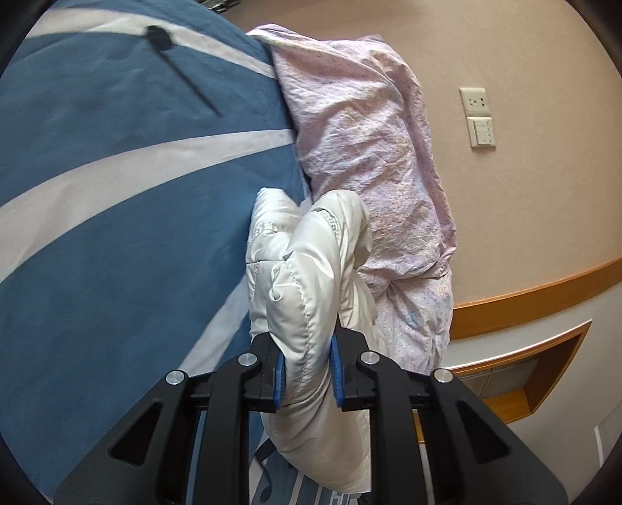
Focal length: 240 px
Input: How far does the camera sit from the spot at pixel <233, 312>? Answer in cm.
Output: 20.2
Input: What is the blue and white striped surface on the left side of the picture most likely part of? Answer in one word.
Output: Bed
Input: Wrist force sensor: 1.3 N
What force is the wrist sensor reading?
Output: The wrist force sensor reads 1.3 N.
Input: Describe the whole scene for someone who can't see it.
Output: A black gripper with blue pads is closed around, or reaching for, a bunched-up piece of shiny white padded fabric. Beneath and beside it are a blue surface with pale stripes and a crumpled pink patterned cloth. Behind them is a beige wall with white electrical fittings and wooden trim.
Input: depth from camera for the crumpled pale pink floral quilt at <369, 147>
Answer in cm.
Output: 41.3
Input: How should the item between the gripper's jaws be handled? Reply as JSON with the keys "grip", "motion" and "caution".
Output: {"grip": "gentle but firm, on a thick fold", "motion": "lift slowly and let it hang freely", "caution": "avoid snagging or tearing the material"}
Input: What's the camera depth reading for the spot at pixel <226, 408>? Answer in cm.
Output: 5.3
